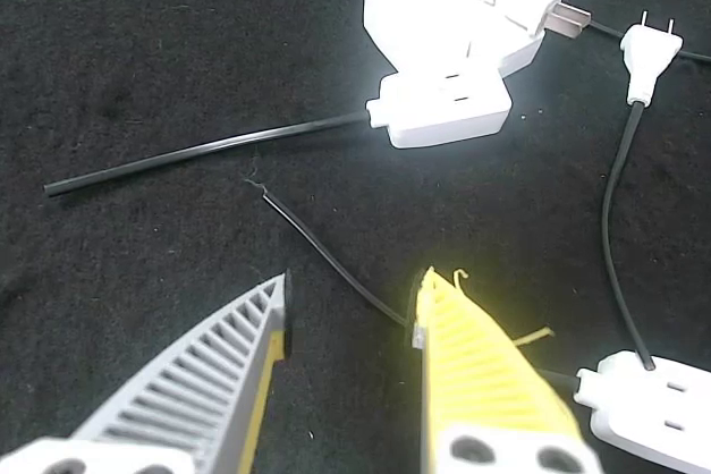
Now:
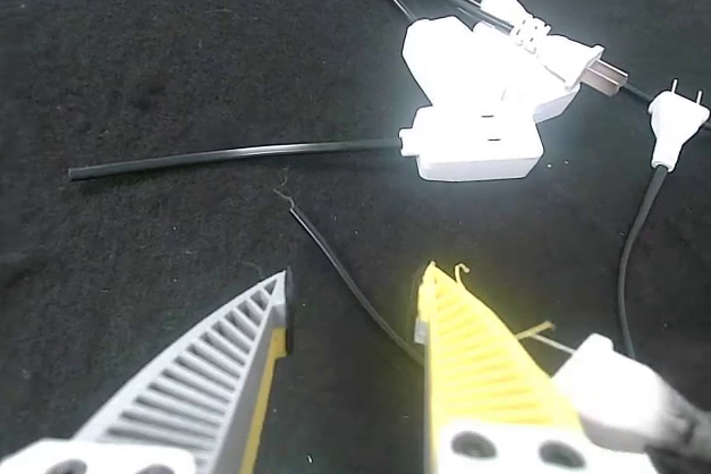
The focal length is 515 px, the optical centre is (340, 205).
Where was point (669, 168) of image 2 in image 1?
[645, 103]
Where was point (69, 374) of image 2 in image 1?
[71, 383]
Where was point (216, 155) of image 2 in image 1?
[187, 153]
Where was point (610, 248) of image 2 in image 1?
[591, 192]
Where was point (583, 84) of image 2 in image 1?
[547, 30]
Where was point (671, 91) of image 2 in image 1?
[641, 24]
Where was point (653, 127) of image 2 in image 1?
[626, 63]
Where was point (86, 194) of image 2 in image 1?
[66, 208]
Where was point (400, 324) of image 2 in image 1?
[387, 294]
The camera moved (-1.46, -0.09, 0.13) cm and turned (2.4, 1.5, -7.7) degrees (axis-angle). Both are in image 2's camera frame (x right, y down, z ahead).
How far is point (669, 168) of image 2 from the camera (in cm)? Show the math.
In image 1: (645, 103)
Lens distortion: small
With the camera's turn undone = (645, 103) rotated by (-2.4, -1.5, 7.7) degrees = (635, 166)
Shift in x = 635 - 669 = -34 px
Pixels from centre = 635 - 340 = 295 px
Depth = (focal length * move right - pixels from centre * move ahead) / shift = (515 * (-1.46) - 295 * 0.13) / (-34) = (-751.9 - 38.35) / (-34) = -790.25 / (-34) = 23.2 cm
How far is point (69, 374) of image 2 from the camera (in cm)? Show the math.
In image 1: (71, 383)
Lens distortion: small
With the camera's turn undone = (71, 383) rotated by (-2.4, -1.5, 7.7) degrees = (26, 370)
Shift in x = 26 - 69 = -43 px
Pixels from centre = 26 - 340 = -314 px
Depth = (focal length * move right - pixels from centre * move ahead) / shift = (515 * (-1.46) - (-314) * 0.13) / (-43) = (-751.9 - (-40.82)) / (-43) = -711.08 / (-43) = 16.5 cm
